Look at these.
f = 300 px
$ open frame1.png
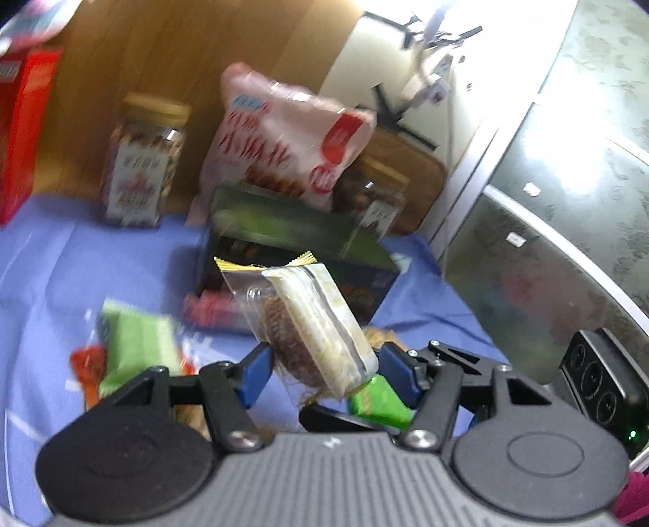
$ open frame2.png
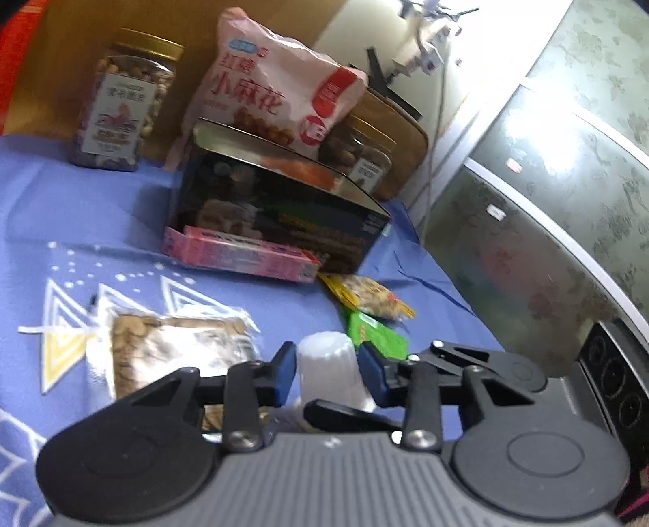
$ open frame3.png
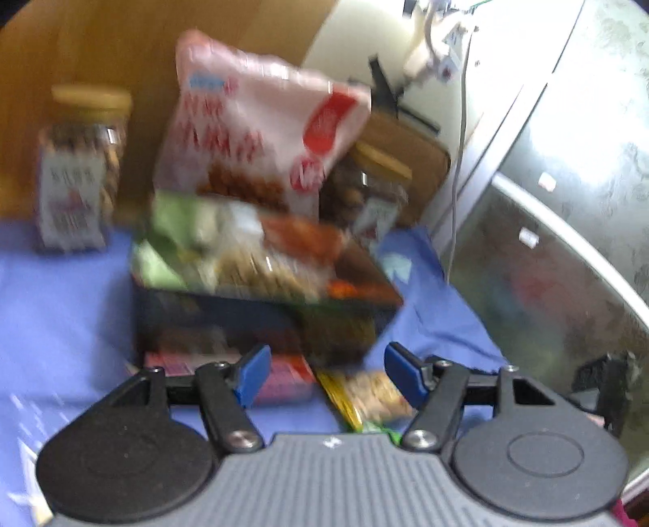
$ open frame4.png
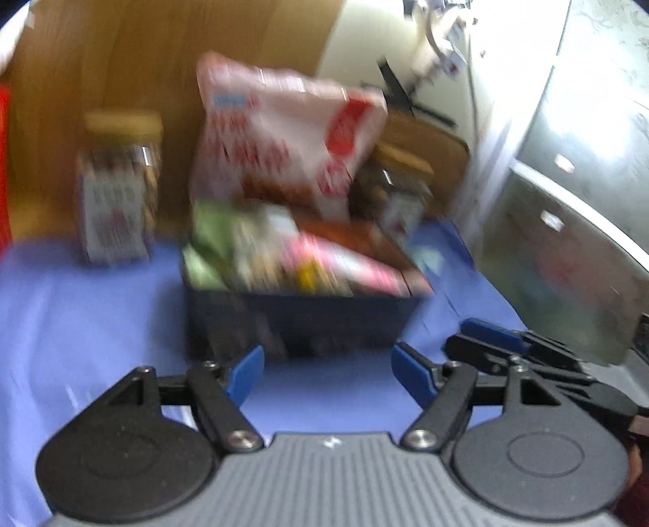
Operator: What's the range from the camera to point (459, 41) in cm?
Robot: approximately 32.9 cm
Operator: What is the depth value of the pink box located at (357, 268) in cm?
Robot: approximately 24.7 cm
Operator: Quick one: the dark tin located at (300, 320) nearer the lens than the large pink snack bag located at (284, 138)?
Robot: yes
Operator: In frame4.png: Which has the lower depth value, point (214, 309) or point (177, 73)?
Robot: point (214, 309)
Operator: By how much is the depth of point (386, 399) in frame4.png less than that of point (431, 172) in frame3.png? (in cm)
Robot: 29.5 cm
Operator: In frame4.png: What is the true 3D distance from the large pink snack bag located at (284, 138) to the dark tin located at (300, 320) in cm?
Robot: approximately 20.4 cm
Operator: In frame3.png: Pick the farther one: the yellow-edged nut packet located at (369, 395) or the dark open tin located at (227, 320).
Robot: the yellow-edged nut packet
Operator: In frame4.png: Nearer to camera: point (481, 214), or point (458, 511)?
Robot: point (458, 511)
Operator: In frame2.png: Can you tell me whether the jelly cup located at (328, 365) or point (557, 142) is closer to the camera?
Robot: the jelly cup located at (328, 365)
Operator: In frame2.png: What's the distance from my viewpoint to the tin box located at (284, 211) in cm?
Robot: approximately 23.8 cm
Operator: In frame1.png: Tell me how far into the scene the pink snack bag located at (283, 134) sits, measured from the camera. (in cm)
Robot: approximately 35.8 cm
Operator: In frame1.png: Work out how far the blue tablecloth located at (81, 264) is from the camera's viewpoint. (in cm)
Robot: approximately 21.1 cm
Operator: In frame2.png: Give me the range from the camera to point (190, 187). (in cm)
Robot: approximately 19.2 cm
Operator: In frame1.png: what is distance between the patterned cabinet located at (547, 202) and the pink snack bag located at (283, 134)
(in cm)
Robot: approximately 52.8 cm
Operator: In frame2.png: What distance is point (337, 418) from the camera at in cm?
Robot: approximately 12.8 cm
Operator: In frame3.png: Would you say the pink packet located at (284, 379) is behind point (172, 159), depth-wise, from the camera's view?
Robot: no
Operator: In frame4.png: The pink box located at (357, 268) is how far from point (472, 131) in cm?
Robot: approximately 47.9 cm
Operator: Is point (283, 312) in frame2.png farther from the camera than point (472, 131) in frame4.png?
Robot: no
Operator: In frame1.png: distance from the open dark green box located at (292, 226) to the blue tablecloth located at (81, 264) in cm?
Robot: approximately 21.6 cm
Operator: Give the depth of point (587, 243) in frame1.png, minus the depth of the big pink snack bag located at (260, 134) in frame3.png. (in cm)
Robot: 15.4 cm
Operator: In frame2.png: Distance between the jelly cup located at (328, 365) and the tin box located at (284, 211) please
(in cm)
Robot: approximately 14.1 cm
